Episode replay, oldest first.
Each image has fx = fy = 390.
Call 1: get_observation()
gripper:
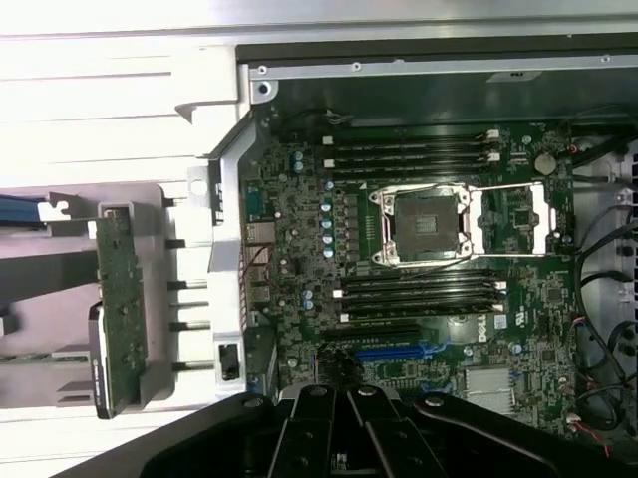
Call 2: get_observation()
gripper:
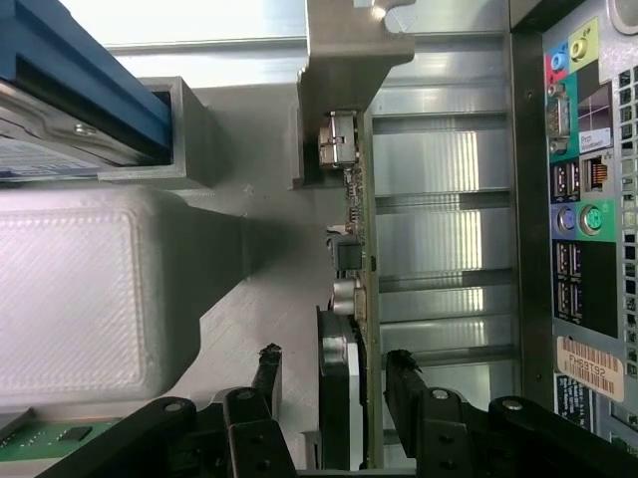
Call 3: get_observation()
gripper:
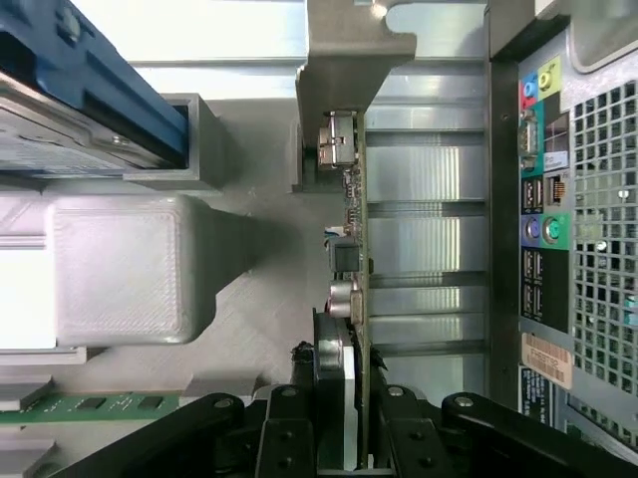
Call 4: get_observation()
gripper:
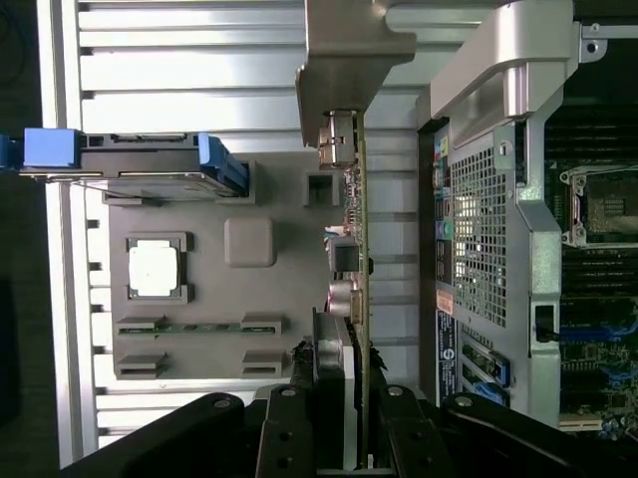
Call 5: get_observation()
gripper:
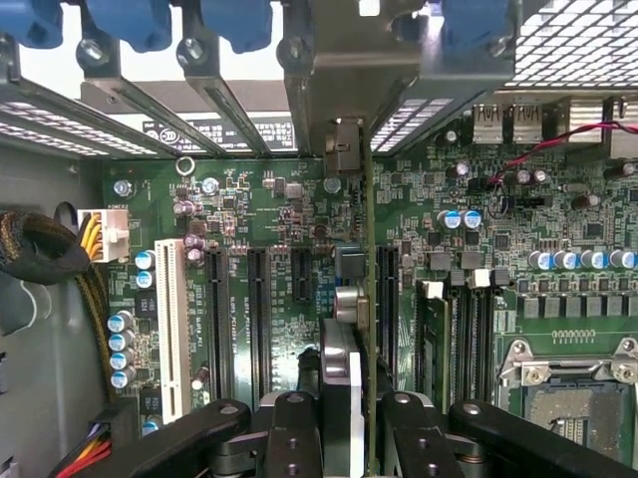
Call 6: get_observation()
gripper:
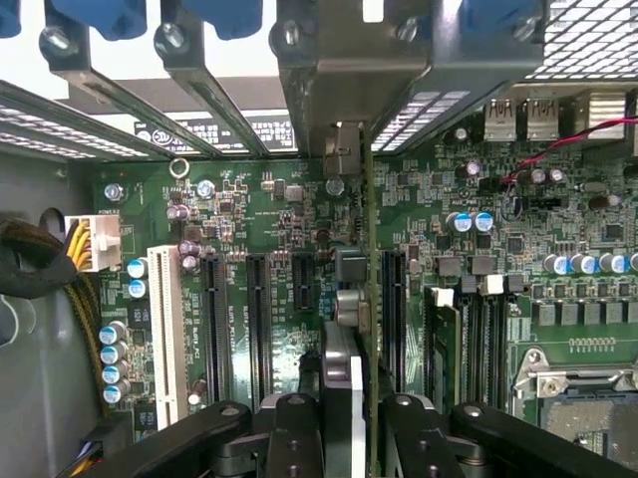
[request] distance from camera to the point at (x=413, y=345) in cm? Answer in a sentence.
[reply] The depth at the point at (x=413, y=345) is 18.4 centimetres.
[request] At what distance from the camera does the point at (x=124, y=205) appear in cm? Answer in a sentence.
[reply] Looking through the camera, the point at (x=124, y=205) is about 17.7 centimetres away.
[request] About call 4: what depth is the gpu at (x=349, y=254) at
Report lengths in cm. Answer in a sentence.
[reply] The camera's distance to the gpu at (x=349, y=254) comes out to 12.6 centimetres.
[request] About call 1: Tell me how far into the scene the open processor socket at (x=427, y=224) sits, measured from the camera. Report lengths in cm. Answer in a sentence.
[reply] The estimated depth of the open processor socket at (x=427, y=224) from the camera is 36.0 centimetres.
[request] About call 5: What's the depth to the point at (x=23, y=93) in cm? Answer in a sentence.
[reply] Seen from the camera, the point at (x=23, y=93) lies at a depth of 8.5 centimetres.
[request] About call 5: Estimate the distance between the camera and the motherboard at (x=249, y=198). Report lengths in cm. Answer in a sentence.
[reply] The motherboard at (x=249, y=198) is at a depth of 18.8 centimetres.
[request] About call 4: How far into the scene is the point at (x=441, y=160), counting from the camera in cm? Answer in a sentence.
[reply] The distance between the lens and the point at (x=441, y=160) is 33.7 centimetres.
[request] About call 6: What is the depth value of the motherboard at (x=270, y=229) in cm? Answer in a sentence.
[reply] By my estimate, the motherboard at (x=270, y=229) is 17.9 centimetres from the camera.
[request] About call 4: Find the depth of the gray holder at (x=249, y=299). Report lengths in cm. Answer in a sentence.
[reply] The camera sees the gray holder at (x=249, y=299) at a depth of 36.6 centimetres.
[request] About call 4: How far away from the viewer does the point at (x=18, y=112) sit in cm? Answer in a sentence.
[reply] The distance from the camera to the point at (x=18, y=112) is 123.9 centimetres.
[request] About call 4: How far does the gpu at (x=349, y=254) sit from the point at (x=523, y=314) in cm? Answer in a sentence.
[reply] The Euclidean distance from the point at (x=523, y=314) to the gpu at (x=349, y=254) measures 13.8 centimetres.
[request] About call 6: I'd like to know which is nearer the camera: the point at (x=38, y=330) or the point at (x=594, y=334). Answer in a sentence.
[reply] Of the point at (x=38, y=330) and the point at (x=594, y=334), nearest the camera position is the point at (x=38, y=330).
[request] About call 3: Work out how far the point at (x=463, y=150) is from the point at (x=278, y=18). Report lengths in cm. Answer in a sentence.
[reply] Measured in 3D, the distance from the point at (x=463, y=150) to the point at (x=278, y=18) is 12.5 centimetres.
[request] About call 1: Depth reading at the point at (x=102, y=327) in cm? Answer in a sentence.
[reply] The point at (x=102, y=327) is at a depth of 29.4 centimetres.
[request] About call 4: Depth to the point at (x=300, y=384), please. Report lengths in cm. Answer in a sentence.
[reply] The depth of the point at (x=300, y=384) is 11.5 centimetres.
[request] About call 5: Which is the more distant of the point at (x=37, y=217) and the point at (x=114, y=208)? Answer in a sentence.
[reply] Measured from the camera, the farther of the point at (x=37, y=217) and the point at (x=114, y=208) is the point at (x=114, y=208).
